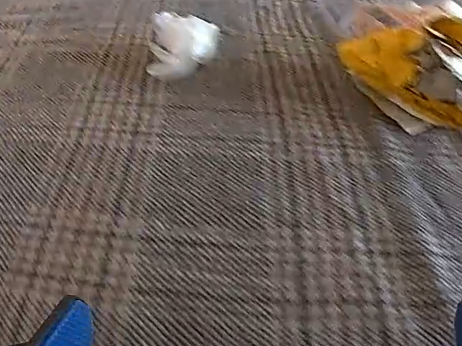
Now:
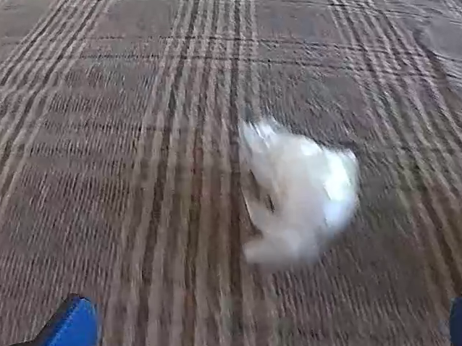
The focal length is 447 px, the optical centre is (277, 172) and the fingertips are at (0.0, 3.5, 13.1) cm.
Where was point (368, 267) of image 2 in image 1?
[219, 81]
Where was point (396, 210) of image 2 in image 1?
[245, 60]
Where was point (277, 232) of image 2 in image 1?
[166, 59]
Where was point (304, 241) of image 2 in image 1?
[181, 63]
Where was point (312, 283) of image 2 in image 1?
[185, 87]
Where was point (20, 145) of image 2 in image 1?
[24, 41]
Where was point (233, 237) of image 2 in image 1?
[144, 69]
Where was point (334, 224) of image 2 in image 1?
[200, 56]
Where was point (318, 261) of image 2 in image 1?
[189, 75]
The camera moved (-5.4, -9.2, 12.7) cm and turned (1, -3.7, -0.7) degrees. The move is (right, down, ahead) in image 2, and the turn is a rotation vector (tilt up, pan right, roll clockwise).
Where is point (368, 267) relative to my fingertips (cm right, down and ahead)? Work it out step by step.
In image 1: (219, 81)
Lens distortion: small
With the camera's turn undone = (219, 81) rotated by (-1, 3.7, 0.7) degrees = (249, 89)
Shift in y = 89 - 267 = -178 px
Pixels from centre = 89 - 172 = -83 px
Depth = (focal length · move down - pixels from centre · move ahead) / shift = (447 · (-9.2) - (-83) · 12.7) / (-178) = (-4112.4 - (-1054.1)) / (-178) = -3058.3 / (-178) = 17.2 cm
Right of the camera ≈ 3.6 cm
Down from the camera ≈ 3.8 cm
From the fingertips = (right, down, depth) - fingertips = (3.6, 3.8, 17.2) - (0.0, 3.5, 13.1) = (3.6, 0.3, 4.1) cm
Is that point where the fingertips would close? no
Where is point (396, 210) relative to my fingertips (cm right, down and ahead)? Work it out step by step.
In image 1: (245, 60)
Lens distortion: small
With the camera's turn undone = (245, 60) rotated by (-1, 3.7, 0.7) degrees = (275, 68)
Shift in y = 68 - 210 = -142 px
Pixels from centre = 68 - 172 = -104 px
Depth = (focal length · move down - pixels from centre · move ahead) / shift = (447 · (-9.2) - (-104) · 12.7) / (-142) = (-4112.4 - (-1320.8)) / (-142) = -2791.6 / (-142) = 19.7 cm
Right of the camera ≈ 5.4 cm
Down from the camera ≈ 1.7 cm
From the fingertips = (right, down, depth) - fingertips = (5.4, 1.7, 19.7) - (0.0, 3.5, 13.1) = (5.4, -1.8, 6.6) cm
Is that point where the fingertips would close? no
